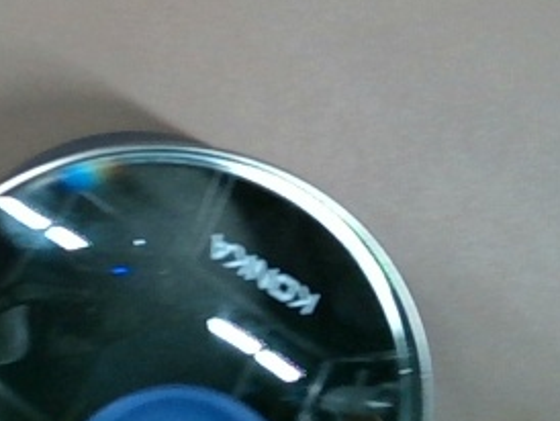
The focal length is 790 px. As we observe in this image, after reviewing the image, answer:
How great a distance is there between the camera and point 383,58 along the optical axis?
325mm

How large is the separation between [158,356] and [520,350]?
0.624 feet

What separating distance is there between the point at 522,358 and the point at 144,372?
0.636ft

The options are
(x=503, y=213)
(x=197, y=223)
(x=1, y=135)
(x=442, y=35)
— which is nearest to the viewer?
(x=197, y=223)

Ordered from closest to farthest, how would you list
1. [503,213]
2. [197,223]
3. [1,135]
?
1. [197,223]
2. [1,135]
3. [503,213]

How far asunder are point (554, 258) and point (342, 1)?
0.476 ft

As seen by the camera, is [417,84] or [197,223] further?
[417,84]

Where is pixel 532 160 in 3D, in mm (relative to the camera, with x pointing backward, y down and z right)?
(-350, -22, 104)

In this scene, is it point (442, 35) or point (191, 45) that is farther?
point (442, 35)

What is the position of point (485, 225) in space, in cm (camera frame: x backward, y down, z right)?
(-35.1, 0.6, 8.4)

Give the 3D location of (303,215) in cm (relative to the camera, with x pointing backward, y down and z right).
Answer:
(-23.9, 0.1, 0.6)

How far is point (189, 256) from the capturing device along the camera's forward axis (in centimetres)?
23.3

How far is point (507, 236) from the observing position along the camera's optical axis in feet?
1.164

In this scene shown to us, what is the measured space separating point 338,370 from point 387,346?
0.017m

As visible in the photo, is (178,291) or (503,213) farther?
(503,213)

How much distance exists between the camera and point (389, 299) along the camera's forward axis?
0.818 feet

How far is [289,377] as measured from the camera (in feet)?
0.802

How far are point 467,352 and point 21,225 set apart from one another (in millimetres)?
215

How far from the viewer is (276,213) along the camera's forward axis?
0.237 m

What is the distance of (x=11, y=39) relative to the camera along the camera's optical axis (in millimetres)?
288

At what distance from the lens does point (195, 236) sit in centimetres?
23.2

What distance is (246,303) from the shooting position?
23.8 cm

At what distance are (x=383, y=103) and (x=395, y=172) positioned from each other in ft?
0.096
